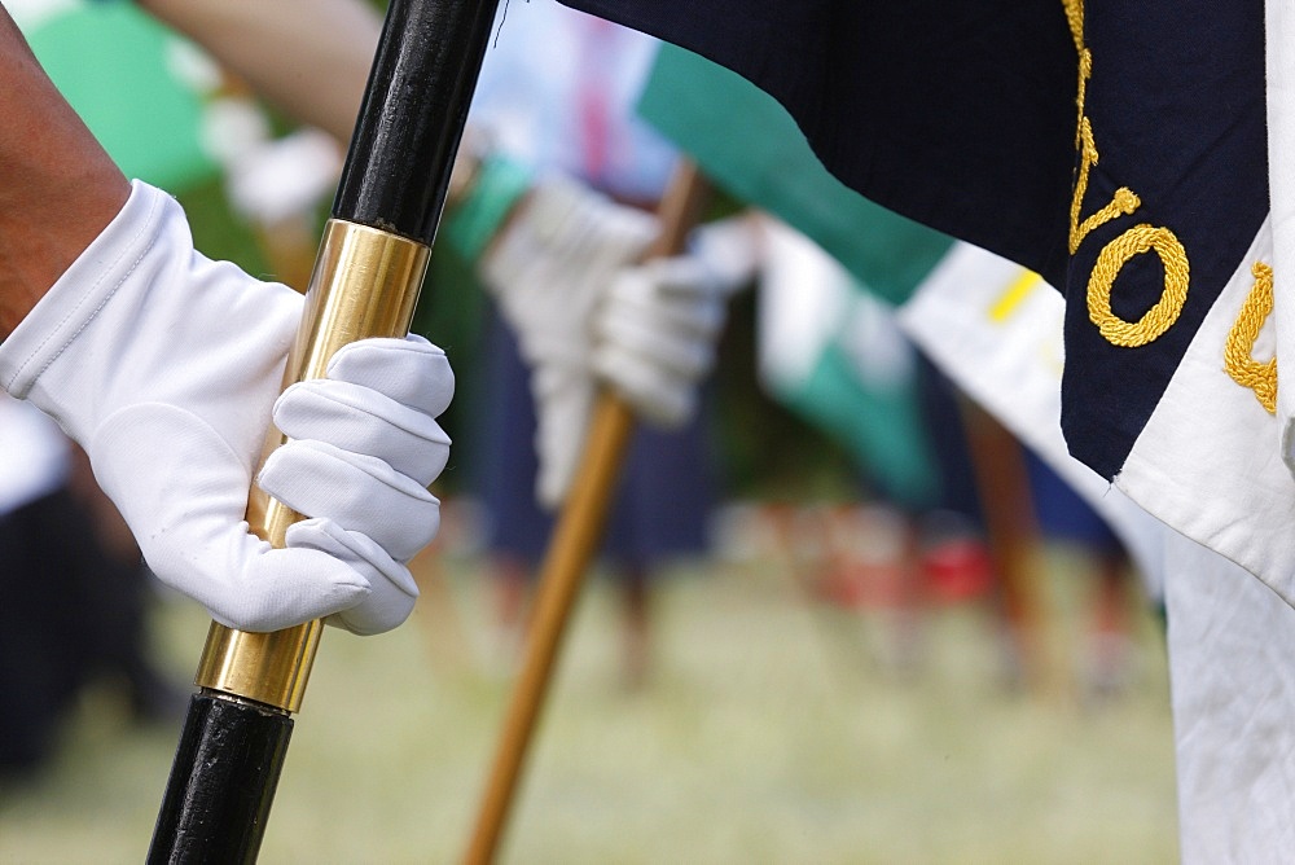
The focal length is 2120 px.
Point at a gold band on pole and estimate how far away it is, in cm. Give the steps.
Pixel: (330, 320)
Edge pixels: (245, 697), (373, 231)
Span in pixels = √((373 − 245)² + (697 − 231)²) = 483 px
Physical span ≈ 15.8 cm
Depth = focal length × physical span ÷ span in pixels = 2120 × 15.8 ÷ 483 = 69.3 cm
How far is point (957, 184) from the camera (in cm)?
77.1
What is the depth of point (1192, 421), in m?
0.676
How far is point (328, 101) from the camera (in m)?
1.017
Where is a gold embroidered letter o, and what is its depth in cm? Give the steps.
Pixel: (1114, 268)
Edge pixels: (1116, 345), (1159, 228)
Span in pixels = √((1159 − 1116)² + (345 − 228)²) = 125 px
Physical span ≈ 4.0 cm
Depth = focal length × physical span ÷ span in pixels = 2120 × 4.0 ÷ 125 = 67.8 cm
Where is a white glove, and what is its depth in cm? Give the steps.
Pixel: (561, 304)
Edge pixels: (548, 506), (569, 180)
Span in pixels = √((569 − 548)² + (506 − 180)²) = 327 px
Physical span ≈ 18.9 cm
Depth = focal length × physical span ÷ span in pixels = 2120 × 18.9 ÷ 327 = 122.5 cm
